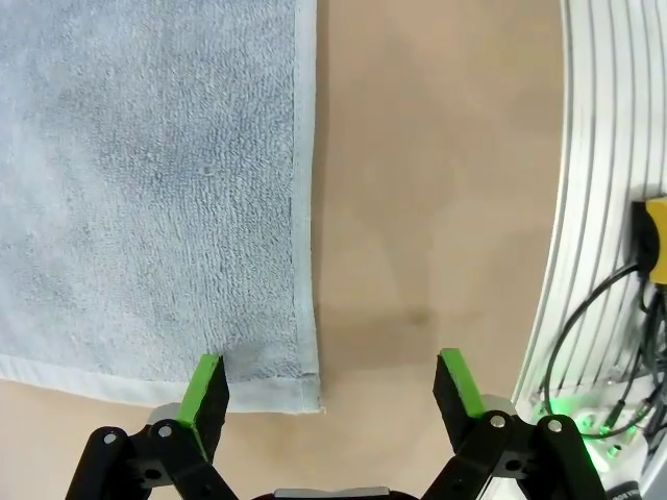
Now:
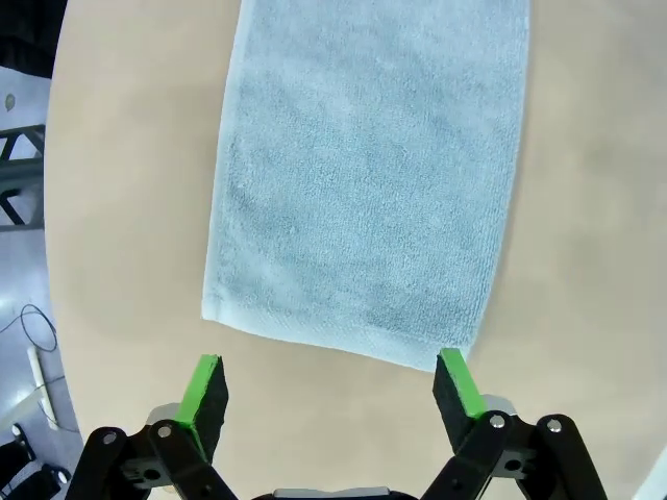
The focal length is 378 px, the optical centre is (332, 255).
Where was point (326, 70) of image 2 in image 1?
out of view
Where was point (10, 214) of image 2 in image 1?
out of view
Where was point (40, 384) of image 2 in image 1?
out of view
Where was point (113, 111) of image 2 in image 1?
out of view
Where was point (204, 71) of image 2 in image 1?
out of view
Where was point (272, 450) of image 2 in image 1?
out of view
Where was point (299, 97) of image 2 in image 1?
out of view
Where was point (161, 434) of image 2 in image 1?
on the gripper
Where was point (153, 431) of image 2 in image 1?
on the gripper
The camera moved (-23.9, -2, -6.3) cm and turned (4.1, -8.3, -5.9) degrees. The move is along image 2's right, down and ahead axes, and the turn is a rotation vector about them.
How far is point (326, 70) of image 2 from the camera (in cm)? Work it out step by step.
In image 1: out of view, so can't triangulate
Depth by eye ≈ 20.0 cm
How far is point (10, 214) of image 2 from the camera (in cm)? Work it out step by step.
In image 1: out of view, so can't triangulate
Depth by eye ≈ 101.8 cm
